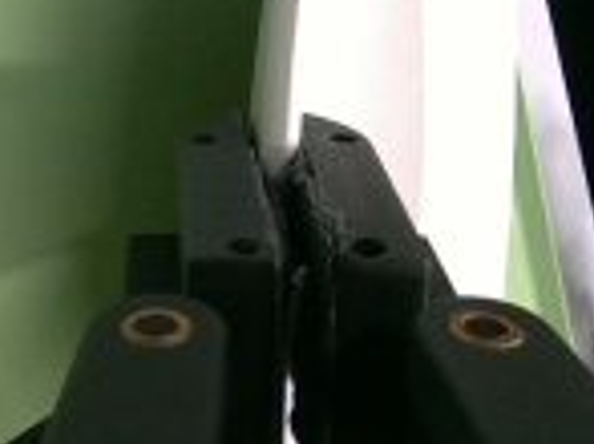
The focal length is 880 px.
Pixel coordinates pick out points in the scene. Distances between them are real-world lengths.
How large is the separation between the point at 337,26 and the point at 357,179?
0.100m

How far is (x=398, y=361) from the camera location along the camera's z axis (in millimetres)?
80

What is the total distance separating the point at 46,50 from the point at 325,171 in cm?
5.8

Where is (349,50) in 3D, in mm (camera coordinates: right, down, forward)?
(11, -38, 194)

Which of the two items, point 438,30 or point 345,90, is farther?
point 438,30

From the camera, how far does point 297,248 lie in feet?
0.301

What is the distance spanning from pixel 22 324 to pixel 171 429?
7.0 centimetres

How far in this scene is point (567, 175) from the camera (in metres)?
0.537

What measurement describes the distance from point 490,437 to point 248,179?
0.137ft

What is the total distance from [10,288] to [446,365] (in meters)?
0.073

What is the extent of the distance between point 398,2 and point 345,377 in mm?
156

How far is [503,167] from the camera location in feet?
0.896

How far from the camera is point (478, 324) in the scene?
74mm

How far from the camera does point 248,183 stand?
9.1cm

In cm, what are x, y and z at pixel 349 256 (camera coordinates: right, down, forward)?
(0.4, 0.3, 7.8)

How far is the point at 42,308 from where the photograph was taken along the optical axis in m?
0.125

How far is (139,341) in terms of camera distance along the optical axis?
0.220 ft

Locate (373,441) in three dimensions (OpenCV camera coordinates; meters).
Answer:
(0.007, 0.020, 0.083)

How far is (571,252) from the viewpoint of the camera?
51.9 centimetres
